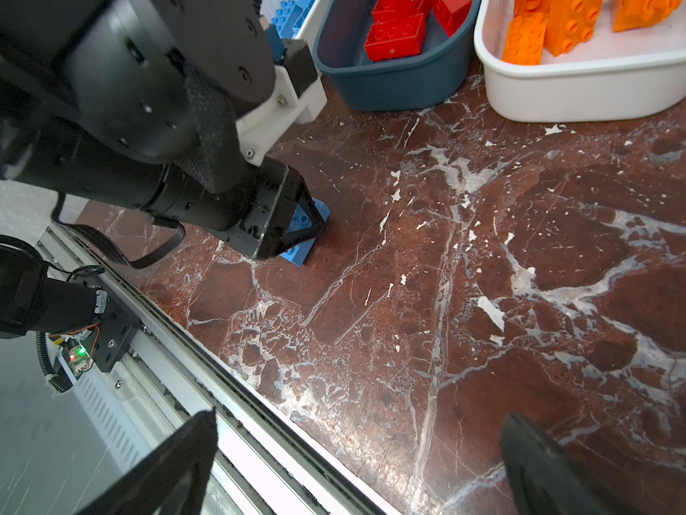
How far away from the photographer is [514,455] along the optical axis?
0.272 ft

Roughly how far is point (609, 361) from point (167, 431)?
1.284 feet

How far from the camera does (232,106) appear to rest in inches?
4.46

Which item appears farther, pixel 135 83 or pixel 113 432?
pixel 113 432

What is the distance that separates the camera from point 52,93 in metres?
0.11

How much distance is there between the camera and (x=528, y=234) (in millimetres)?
224

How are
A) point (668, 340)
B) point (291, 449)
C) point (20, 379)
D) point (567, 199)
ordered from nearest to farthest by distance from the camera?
1. point (668, 340)
2. point (567, 199)
3. point (291, 449)
4. point (20, 379)

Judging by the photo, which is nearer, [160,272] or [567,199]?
[567,199]

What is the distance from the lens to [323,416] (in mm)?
248

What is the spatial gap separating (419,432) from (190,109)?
9.09 inches

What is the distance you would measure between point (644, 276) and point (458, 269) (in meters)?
0.12

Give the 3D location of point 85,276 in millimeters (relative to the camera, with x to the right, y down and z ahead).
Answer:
(-398, 27, 466)

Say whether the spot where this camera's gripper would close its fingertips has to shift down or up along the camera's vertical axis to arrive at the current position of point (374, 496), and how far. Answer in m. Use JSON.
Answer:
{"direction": "down", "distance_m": 0.114}

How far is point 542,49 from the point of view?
24.8 cm

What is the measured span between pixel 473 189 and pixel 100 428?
48.1 centimetres

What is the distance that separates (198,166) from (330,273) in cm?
16.6

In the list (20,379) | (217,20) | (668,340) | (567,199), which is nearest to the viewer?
(217,20)

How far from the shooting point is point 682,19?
22.1 centimetres

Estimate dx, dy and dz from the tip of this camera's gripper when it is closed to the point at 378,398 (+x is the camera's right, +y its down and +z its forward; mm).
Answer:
(26, 56, 139)

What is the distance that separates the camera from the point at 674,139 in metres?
0.20

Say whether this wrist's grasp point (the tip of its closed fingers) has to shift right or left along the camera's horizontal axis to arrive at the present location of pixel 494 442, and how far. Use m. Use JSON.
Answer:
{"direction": "right", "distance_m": 0.100}

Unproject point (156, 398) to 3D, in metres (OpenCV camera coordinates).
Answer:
(-0.209, 0.148, 0.334)

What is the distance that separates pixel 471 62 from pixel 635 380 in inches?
11.69

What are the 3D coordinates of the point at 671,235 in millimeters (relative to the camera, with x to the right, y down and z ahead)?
(222, -14, 186)

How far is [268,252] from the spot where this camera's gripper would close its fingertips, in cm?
14.0

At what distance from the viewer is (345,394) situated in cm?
24.5
